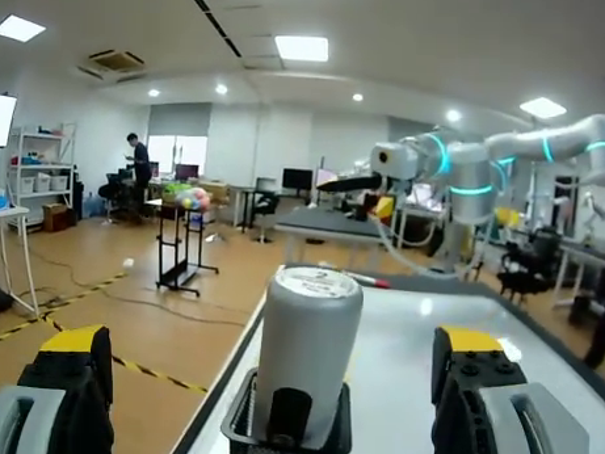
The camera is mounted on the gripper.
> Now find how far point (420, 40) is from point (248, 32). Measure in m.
About 1.869 m, straight-line.
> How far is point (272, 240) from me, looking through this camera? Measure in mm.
Approximately 4552 mm.
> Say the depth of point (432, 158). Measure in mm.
554 mm from the camera.
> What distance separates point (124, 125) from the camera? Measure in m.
About 4.475 m from the camera.
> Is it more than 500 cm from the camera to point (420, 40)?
no
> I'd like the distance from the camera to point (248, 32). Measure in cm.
The camera is 246.9 cm from point (248, 32).
